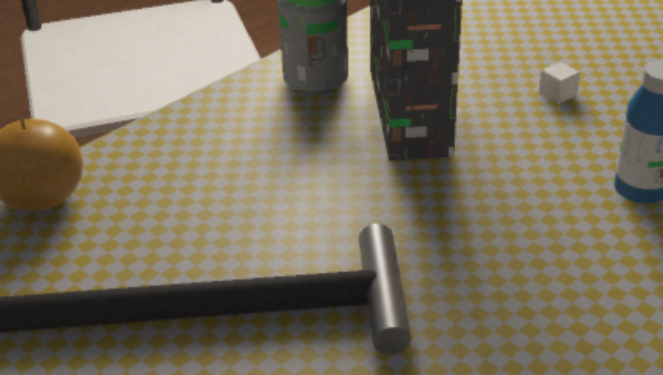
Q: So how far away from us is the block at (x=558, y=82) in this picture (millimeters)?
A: The depth is 914 mm.
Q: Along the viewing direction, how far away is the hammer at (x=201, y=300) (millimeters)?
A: Roughly 700 mm.
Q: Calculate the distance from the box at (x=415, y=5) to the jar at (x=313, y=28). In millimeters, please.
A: approx 156 mm
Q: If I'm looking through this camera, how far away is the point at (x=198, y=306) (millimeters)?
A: About 700 mm.
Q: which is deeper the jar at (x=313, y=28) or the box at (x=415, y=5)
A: The jar lies farther out.
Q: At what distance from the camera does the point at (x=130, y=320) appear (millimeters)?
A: Estimated at 703 mm.
